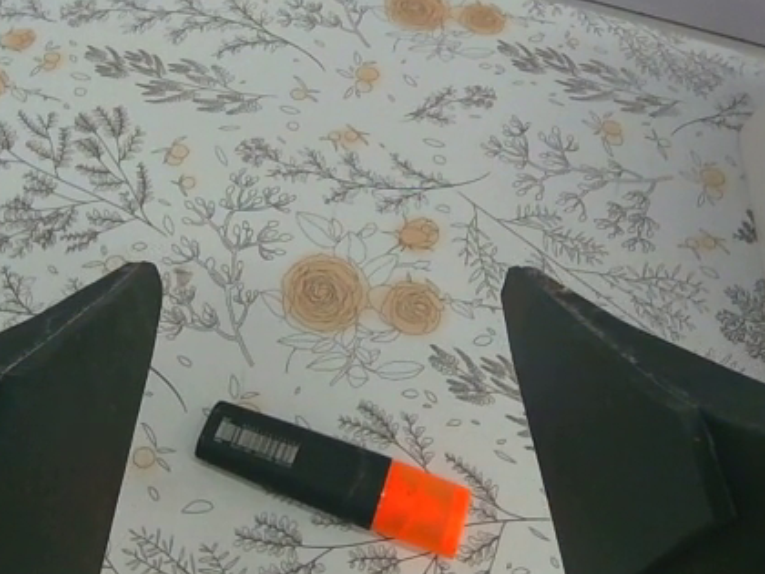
Determine the length of the orange-capped marker near (374, 491). Measure in m. 0.104
Does a 0.01 m opening suffice to grasp the orange cap near (421, 509) across its width? Reply YES or NO. NO
What distance is the orange-capped marker near (374, 491) from the camera at? Measure in m. 0.264
